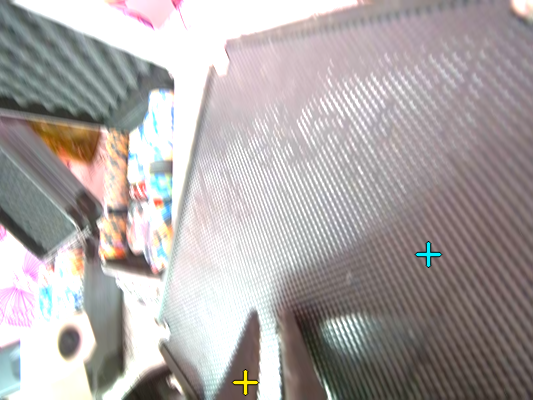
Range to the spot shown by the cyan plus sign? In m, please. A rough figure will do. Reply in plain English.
Maybe 0.07 m.
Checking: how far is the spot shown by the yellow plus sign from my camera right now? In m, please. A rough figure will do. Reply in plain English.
It's 0.06 m away.
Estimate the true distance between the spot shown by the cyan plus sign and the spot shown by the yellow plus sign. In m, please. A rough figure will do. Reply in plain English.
That's roughly 0.06 m.
